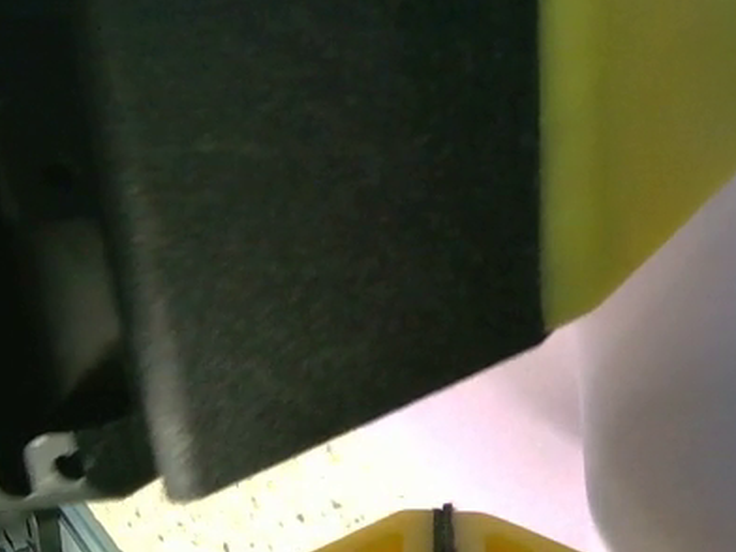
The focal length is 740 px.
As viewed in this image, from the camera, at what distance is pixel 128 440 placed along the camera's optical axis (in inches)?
2.62

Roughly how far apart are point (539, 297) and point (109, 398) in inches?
1.55

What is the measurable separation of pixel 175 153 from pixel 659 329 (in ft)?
0.227

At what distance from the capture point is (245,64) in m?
0.049

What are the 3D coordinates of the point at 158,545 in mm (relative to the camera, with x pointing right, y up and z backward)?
(-71, -92, -257)

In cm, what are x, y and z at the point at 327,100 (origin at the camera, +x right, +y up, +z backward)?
(-0.3, 1.2, -5.0)

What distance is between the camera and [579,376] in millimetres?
106

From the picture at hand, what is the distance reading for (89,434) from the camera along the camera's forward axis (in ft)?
0.220

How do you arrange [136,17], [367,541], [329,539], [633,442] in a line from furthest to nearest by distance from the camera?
[329,539] → [633,442] → [367,541] → [136,17]

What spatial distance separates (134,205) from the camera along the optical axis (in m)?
0.051

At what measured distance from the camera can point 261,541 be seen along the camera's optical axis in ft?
0.647

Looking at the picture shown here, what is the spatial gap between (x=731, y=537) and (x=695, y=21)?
0.069 metres

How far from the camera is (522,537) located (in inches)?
3.11

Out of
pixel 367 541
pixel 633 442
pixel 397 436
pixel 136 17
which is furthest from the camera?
pixel 397 436

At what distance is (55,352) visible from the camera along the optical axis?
0.219ft

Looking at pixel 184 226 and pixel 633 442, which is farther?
pixel 633 442

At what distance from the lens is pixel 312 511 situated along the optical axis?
6.82 inches

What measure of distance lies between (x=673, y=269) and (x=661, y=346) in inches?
0.43

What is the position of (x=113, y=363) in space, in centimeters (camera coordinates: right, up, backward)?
(-2.2, -0.8, -6.7)

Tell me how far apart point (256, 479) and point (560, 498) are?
9.8cm

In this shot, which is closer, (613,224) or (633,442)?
(613,224)

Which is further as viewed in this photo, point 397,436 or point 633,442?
point 397,436

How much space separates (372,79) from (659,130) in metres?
0.025
